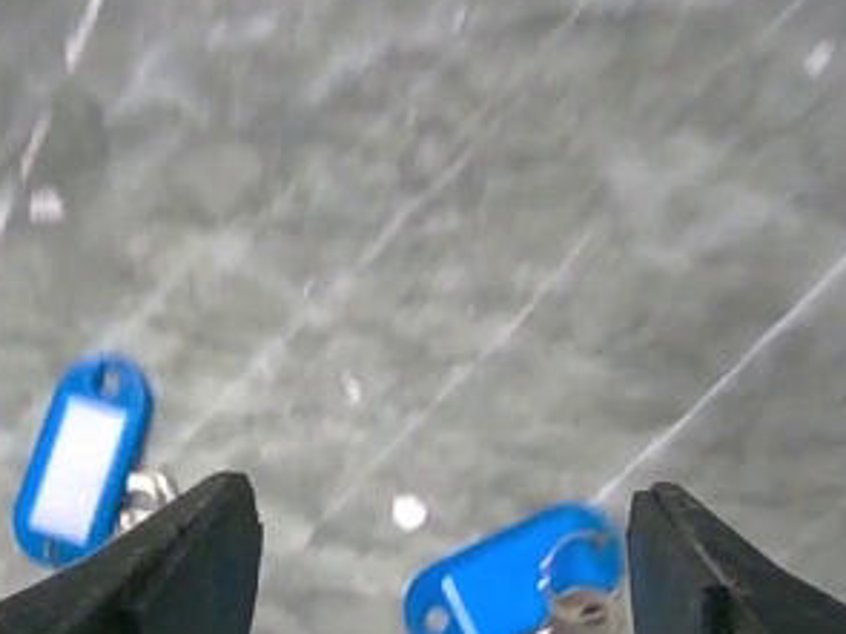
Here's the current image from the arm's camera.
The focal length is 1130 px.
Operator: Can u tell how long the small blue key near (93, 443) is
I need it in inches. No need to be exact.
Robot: 2
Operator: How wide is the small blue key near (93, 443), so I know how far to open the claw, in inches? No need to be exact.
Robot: 1
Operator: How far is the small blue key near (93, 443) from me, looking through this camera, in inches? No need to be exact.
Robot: 10
